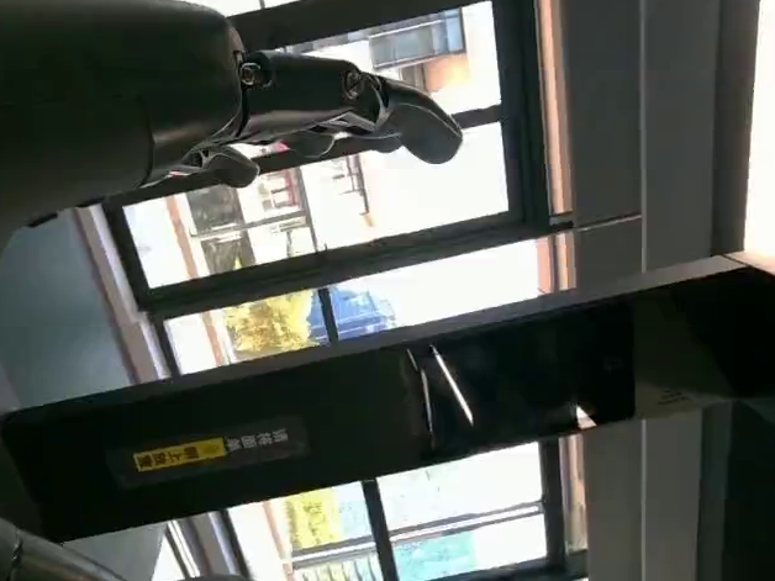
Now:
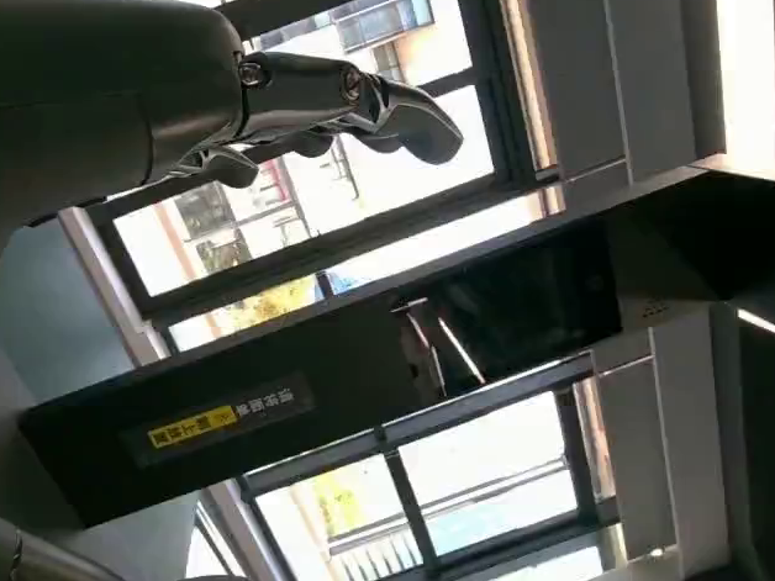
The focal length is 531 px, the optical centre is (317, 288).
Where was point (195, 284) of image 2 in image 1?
[196, 282]
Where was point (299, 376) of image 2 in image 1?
[296, 419]
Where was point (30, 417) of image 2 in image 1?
[12, 422]
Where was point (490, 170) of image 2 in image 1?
[505, 209]
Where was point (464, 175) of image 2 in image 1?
[478, 211]
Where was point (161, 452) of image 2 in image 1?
[143, 475]
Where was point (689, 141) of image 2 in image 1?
[706, 209]
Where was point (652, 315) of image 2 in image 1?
[667, 403]
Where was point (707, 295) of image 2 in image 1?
[726, 392]
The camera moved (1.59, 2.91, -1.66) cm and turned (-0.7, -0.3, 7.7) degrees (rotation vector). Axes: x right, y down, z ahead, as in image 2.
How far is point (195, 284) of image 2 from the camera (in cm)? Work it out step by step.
Same point in image 1: (196, 282)
Lens distortion: small
Without the rotation = (196, 282) rotated by (0.7, 0.3, -7.7) degrees = (199, 292)
Shift in y = 292 − 284 = 8 px, too small to triangulate
Depth by eye ≈ 217.5 cm
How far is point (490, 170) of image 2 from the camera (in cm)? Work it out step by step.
Same point in image 1: (505, 209)
Lens distortion: small
Without the rotation = (505, 209) rotated by (0.7, 0.3, -7.7) degrees = (496, 177)
Shift in y = 177 − 170 = 7 px, too small to triangulate
Depth by eye ≈ 203.7 cm
